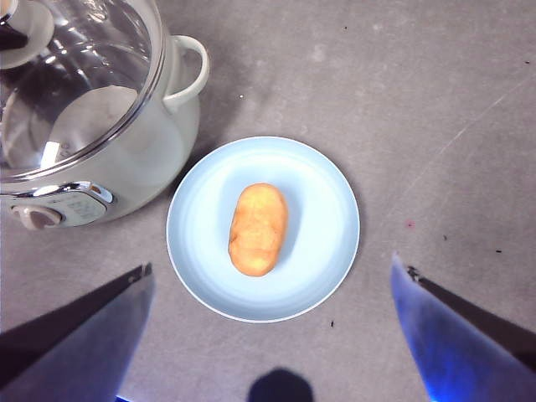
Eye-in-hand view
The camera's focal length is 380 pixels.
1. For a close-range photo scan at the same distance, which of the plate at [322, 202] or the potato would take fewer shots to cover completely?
the potato
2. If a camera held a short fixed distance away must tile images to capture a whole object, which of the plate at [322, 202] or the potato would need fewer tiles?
the potato
